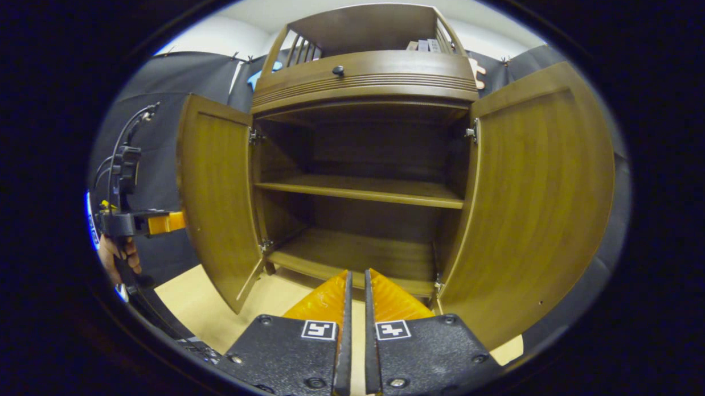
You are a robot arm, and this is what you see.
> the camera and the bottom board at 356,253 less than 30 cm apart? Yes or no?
No
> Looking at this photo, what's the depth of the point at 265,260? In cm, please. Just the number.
53.9
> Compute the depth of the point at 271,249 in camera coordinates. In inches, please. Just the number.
22.6
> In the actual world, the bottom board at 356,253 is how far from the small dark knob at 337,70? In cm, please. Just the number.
63.7
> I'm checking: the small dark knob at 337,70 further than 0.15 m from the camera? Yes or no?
Yes
